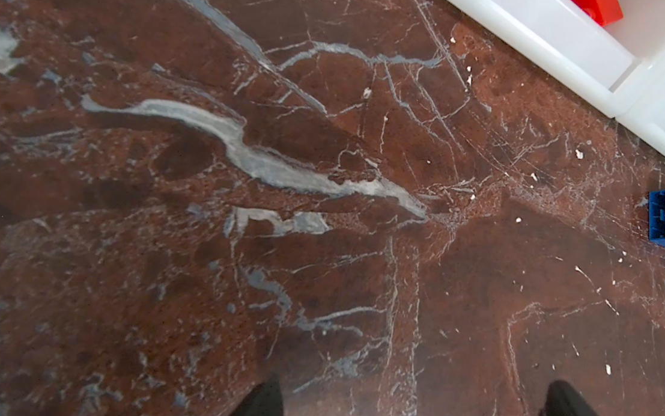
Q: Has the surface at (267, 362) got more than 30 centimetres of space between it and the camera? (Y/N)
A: N
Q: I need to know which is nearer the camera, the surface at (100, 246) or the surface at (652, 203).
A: the surface at (100, 246)
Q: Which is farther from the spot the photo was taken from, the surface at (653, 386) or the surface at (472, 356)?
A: the surface at (653, 386)
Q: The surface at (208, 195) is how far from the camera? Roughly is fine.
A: 15 centimetres
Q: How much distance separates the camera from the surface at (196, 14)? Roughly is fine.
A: 15 centimetres
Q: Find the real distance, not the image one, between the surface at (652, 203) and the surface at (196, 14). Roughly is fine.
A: 28 centimetres
